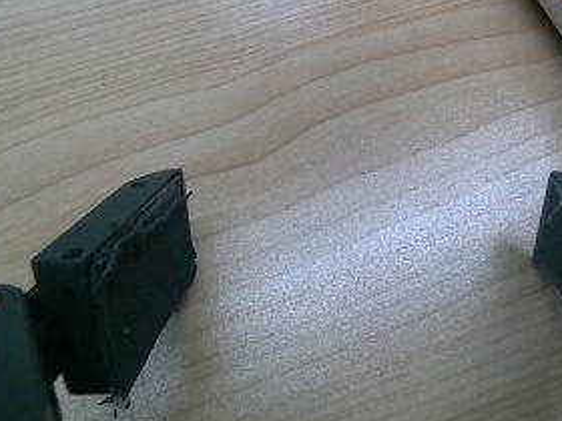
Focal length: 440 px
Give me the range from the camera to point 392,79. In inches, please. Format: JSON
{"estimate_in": 4.9}
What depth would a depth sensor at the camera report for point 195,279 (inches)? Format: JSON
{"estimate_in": 4.3}
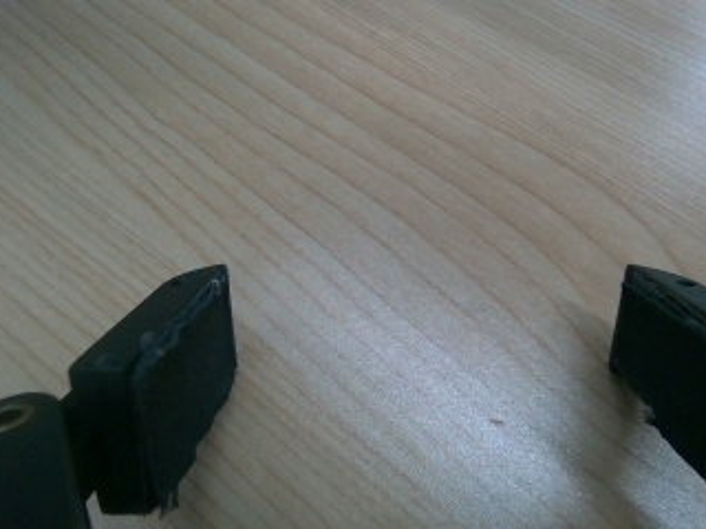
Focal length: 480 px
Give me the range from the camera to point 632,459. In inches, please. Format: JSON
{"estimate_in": 3.6}
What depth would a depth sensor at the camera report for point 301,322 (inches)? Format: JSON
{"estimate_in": 4.3}
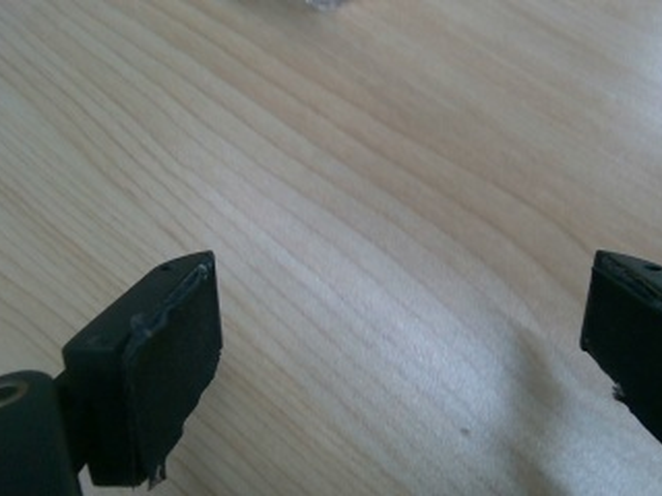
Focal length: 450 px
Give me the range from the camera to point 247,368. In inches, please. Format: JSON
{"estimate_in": 4.8}
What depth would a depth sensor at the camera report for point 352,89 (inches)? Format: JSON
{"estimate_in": 6.5}
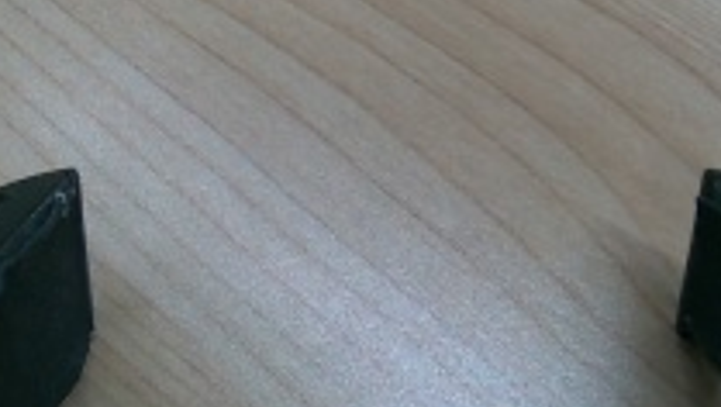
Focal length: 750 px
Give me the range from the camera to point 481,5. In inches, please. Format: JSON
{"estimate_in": 5.1}
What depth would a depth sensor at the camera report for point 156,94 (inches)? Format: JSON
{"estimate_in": 4.7}
